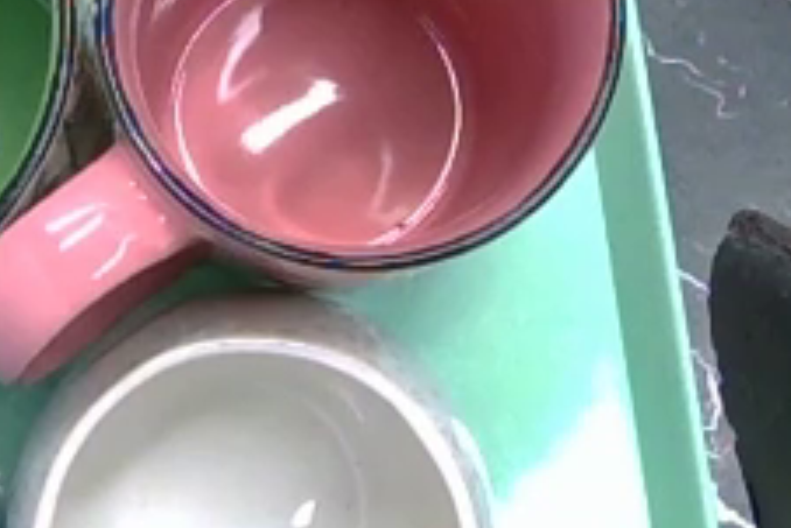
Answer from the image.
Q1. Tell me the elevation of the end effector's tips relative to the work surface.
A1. 0.188 meters

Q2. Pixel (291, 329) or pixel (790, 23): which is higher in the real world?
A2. pixel (291, 329)

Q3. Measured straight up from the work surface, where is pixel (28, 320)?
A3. 0.110 meters

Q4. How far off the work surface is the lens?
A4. 0.338 meters

